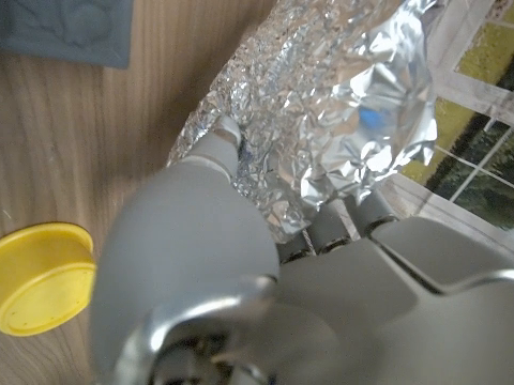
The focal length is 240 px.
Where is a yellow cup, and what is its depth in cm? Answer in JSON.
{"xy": [29, 280], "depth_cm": 18.2}
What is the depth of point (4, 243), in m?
0.184
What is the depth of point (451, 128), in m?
0.453
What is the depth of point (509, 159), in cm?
41.0
